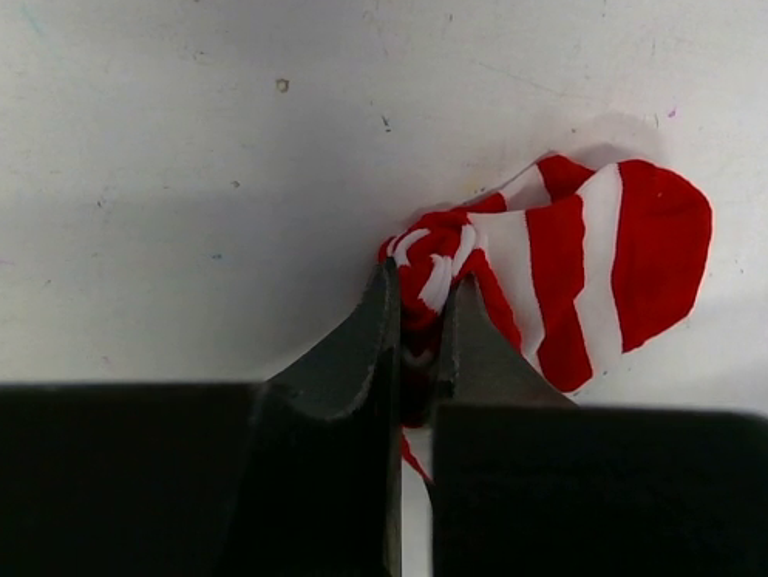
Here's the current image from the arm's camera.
Seen from the wrist camera, the red-and-white striped fabric sock is offset from the fingertips by 4.3 centimetres to the right.
Only counting the approach direction, the red-and-white striped fabric sock is forward of the fingertip plane by 2.0 centimetres.
